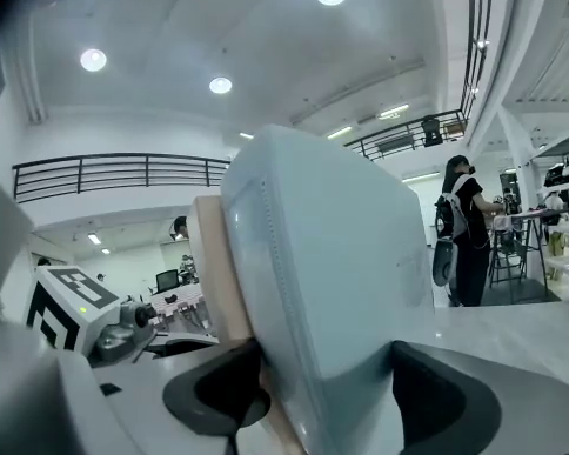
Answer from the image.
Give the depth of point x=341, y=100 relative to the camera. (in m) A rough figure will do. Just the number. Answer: 5.85
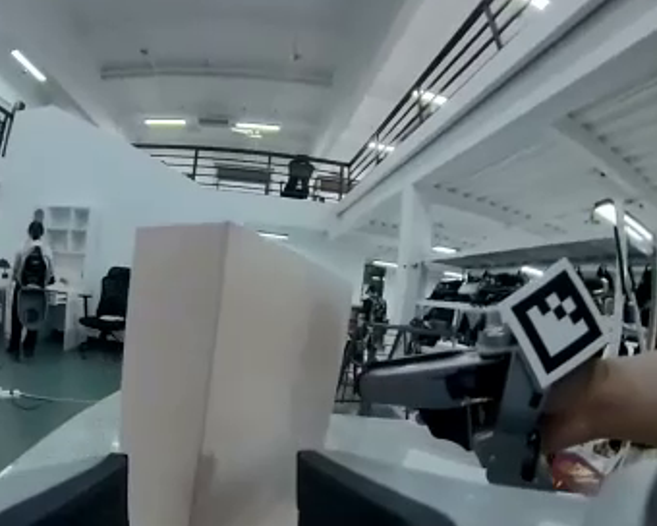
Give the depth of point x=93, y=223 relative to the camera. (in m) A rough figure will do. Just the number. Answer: 2.93
